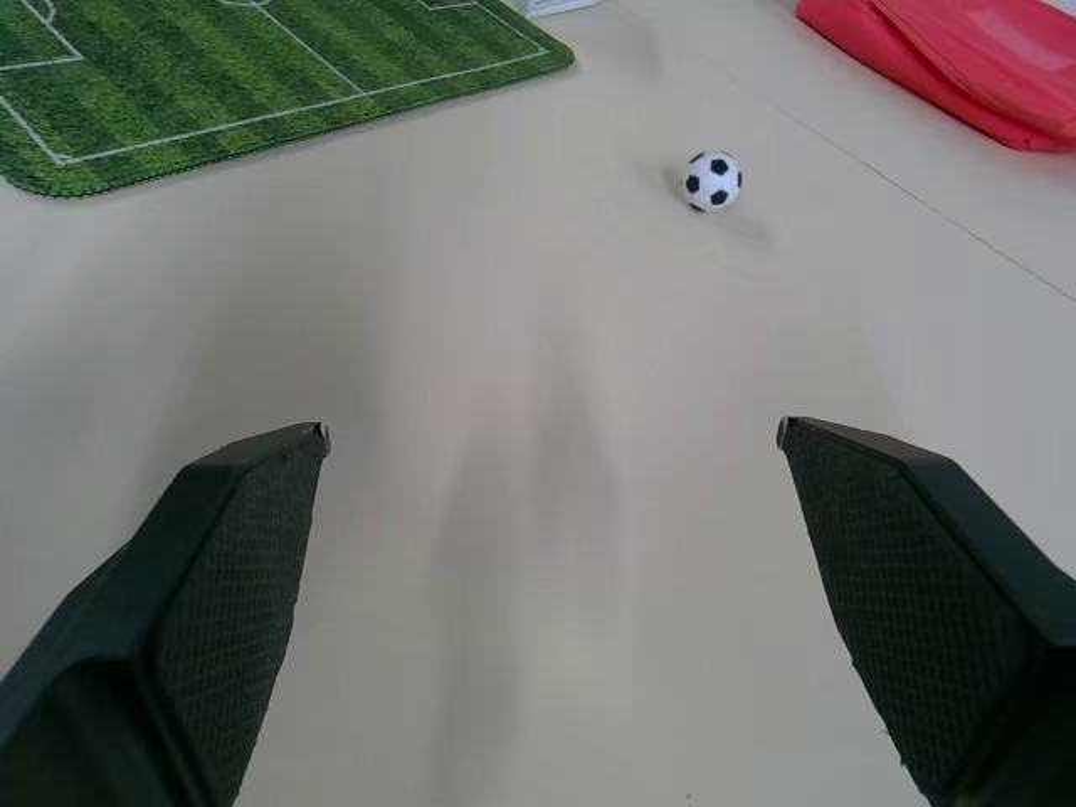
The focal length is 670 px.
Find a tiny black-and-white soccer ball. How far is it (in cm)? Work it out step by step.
Position in the image: (713, 180)
Endpoints: (680, 182), (742, 182)
Size in pixels = 742 - 680 = 62 px
Physical size ≈ 2.4 cm
Depth = focal length · physical size / size in pixels = 670 · 2.4 / 62 = 25.9 cm
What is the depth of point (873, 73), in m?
0.443
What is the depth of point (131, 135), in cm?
21.6
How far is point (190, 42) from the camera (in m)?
0.258
